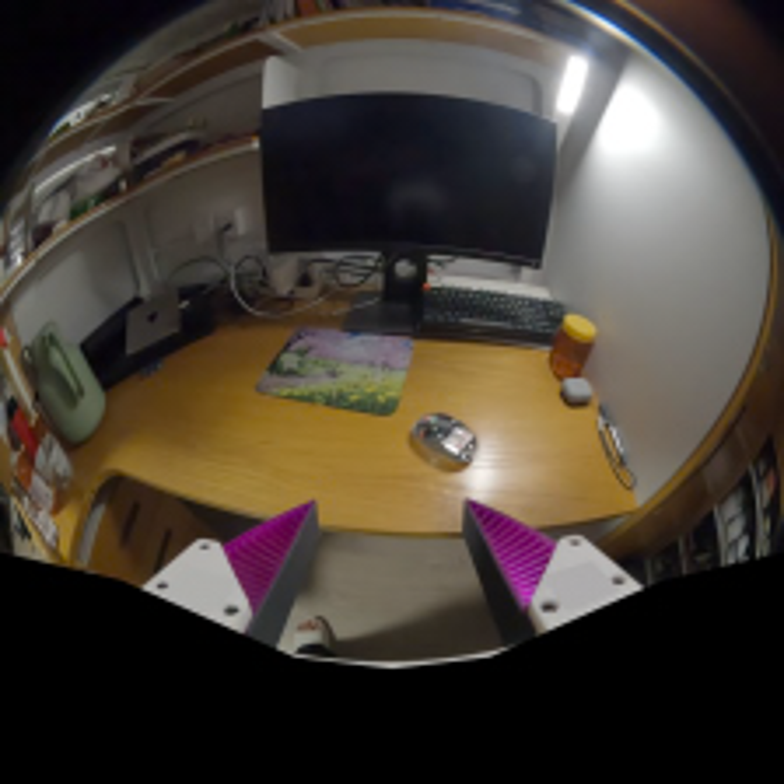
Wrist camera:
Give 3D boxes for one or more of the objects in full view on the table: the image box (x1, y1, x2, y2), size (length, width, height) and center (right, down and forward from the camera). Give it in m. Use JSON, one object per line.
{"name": "silver computer mouse", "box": [410, 413, 480, 469], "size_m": [0.096, 0.065, 0.032], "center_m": [0.076, 0.071, 0.438]}

